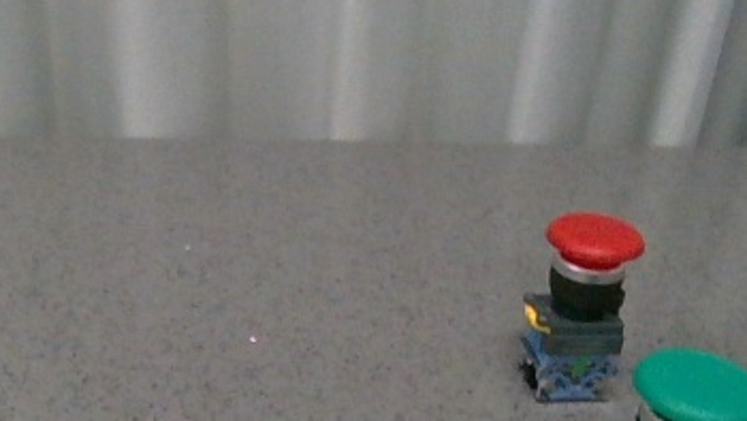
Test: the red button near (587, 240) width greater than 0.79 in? yes
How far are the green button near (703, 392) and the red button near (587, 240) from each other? approx. 4.0 in
